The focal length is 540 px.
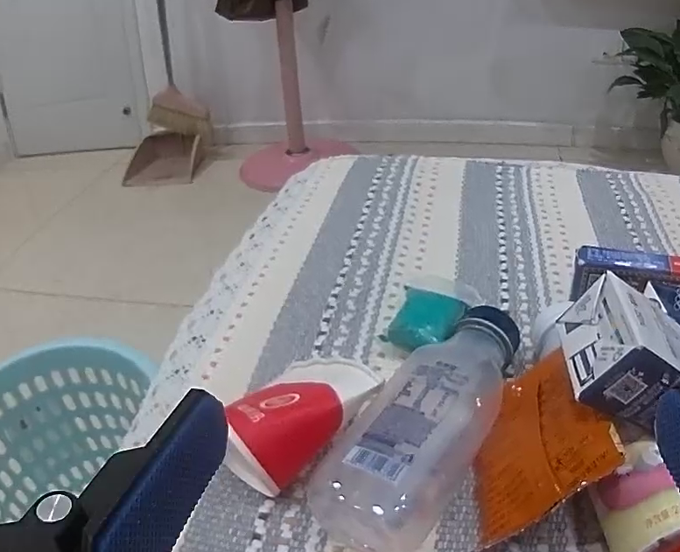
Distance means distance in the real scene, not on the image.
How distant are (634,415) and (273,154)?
5.159 feet

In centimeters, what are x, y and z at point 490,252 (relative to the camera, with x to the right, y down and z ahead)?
(12.5, -1.9, 43.6)

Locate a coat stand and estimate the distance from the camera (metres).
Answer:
[289, 73], 1.479 metres

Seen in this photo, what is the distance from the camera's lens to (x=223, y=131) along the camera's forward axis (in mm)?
1856

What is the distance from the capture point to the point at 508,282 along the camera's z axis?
15.66 inches

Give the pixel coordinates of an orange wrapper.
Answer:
(539,452)

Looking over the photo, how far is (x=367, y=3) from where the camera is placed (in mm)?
1532

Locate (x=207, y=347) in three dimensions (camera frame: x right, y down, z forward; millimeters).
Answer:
(-93, 50, 366)

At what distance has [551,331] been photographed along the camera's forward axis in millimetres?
296

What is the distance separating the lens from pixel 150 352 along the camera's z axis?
986 mm

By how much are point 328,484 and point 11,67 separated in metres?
2.437

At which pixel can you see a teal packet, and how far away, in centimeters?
(430, 317), 33.7 centimeters

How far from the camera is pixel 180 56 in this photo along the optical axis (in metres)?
1.745

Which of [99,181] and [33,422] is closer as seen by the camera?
[33,422]

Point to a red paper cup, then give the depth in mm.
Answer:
(290, 430), 243 mm

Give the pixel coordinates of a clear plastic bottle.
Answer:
(408, 443)

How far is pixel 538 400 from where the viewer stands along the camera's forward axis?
250 mm

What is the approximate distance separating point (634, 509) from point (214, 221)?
1.315m

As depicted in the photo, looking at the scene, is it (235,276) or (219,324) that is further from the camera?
(235,276)

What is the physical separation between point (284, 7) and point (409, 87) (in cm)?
49.8

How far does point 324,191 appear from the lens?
0.546m

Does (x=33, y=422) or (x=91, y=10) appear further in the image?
(x=91, y=10)

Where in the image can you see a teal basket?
(31, 435)
